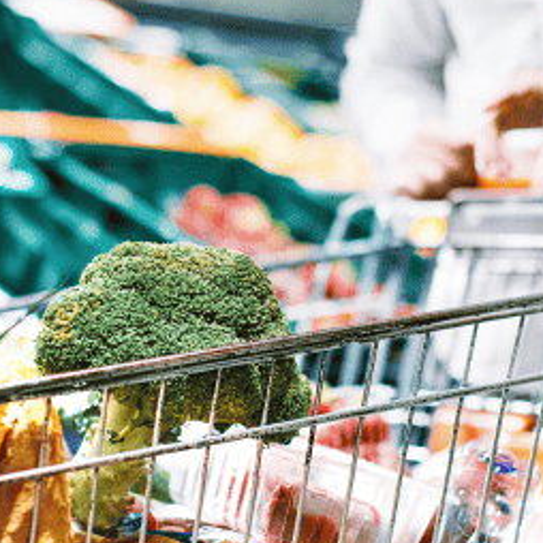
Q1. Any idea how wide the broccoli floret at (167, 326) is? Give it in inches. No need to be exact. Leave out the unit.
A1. 7

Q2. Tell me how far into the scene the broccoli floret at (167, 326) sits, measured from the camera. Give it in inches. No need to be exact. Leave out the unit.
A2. 37

